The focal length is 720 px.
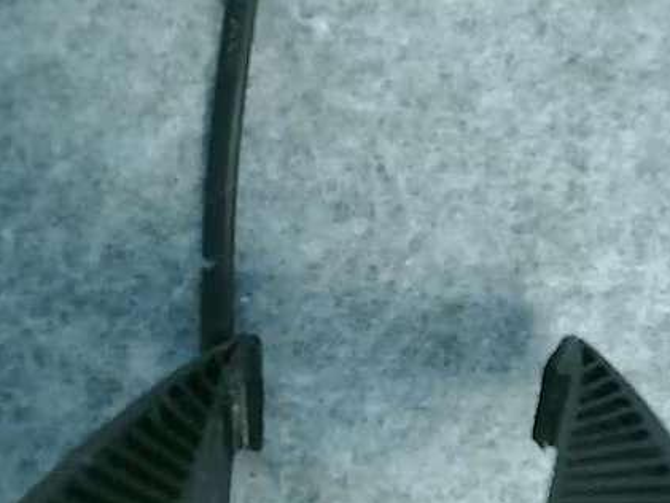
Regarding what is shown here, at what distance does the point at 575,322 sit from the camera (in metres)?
0.129

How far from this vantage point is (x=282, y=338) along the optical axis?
0.123 metres

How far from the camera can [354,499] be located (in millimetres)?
125

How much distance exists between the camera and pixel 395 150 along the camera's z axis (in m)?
0.125

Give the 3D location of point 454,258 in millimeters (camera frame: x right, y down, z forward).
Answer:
(21, 1, 127)

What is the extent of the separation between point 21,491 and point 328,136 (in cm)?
7.8

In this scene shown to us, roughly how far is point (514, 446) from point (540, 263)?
32 mm

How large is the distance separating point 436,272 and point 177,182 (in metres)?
0.048

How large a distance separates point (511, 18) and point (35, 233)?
0.296 feet

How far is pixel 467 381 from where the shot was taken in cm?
12.7

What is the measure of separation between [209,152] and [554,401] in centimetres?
6.8

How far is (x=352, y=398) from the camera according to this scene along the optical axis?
0.125 m

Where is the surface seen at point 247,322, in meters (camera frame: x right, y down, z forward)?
(-0.015, 0.012, 0.123)

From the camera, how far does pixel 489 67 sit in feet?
0.416

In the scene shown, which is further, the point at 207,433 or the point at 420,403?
the point at 420,403

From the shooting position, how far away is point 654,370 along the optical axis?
0.131m

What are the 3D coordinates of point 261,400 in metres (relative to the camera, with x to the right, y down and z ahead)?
(-0.012, 0.025, 0.121)

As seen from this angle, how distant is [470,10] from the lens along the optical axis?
12.6 cm

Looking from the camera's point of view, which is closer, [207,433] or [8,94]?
[207,433]

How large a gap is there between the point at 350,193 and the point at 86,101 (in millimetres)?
47

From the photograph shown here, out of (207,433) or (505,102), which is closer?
(207,433)
